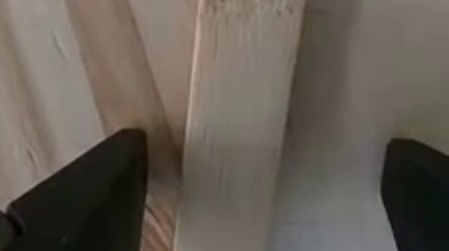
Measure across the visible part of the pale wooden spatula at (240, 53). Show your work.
Actual span: about 1.6 cm
Edges: (194, 49), (296, 59)
Span in the image = sqrt((296 - 194)^2 + (59 - 49)^2) = 102 px
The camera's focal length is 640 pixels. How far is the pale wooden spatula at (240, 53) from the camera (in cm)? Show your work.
Depth = focal length * actual span / span in the image = 640 * 1.6 / 102 = 10.0 cm
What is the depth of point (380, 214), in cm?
11.1
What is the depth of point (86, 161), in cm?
9.2
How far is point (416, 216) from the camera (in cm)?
9.2
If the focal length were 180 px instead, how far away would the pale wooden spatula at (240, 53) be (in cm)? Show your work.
Depth = focal length * actual span / span in the image = 180 * 1.6 / 102 = 2.8 cm
